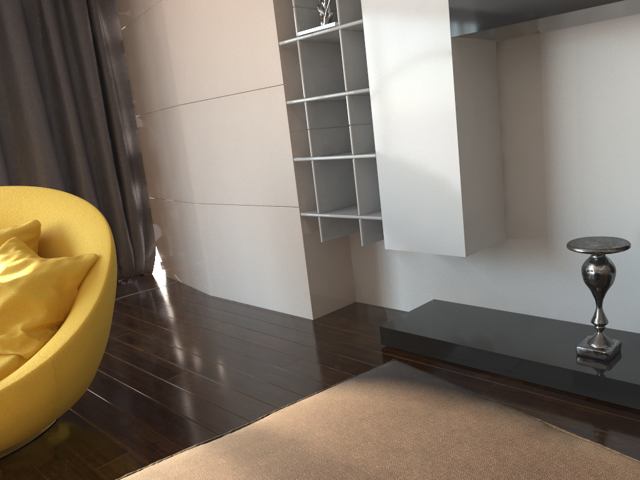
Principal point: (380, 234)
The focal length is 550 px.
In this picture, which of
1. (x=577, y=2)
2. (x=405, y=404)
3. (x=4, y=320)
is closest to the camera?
(x=405, y=404)

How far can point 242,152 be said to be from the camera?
3.47 metres

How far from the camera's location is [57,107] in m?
4.23

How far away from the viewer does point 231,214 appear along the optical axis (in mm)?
3700

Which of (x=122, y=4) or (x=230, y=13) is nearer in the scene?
(x=230, y=13)

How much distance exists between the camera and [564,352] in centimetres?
233

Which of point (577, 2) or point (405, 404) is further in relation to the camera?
point (577, 2)

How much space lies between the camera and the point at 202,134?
373cm

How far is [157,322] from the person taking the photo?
11.8 feet

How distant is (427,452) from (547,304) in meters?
1.72

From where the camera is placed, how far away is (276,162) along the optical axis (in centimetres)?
327

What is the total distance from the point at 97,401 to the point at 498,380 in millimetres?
1830

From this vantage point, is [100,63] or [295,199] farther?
[100,63]

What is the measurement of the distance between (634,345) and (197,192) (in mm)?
2965

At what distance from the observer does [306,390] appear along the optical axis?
8.02ft

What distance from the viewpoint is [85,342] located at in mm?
2068

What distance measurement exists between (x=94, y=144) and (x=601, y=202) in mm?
3899

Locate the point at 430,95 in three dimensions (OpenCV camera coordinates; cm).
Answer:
(22, -62, 246)

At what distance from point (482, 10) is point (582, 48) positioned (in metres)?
0.49

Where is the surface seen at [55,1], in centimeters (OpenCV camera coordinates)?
(-244, -175, 414)

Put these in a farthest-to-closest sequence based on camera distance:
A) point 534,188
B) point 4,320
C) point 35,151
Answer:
1. point 35,151
2. point 534,188
3. point 4,320

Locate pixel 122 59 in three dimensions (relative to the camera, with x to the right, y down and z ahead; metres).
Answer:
(-2.13, -1.44, 4.54)

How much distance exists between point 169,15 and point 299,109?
4.29ft
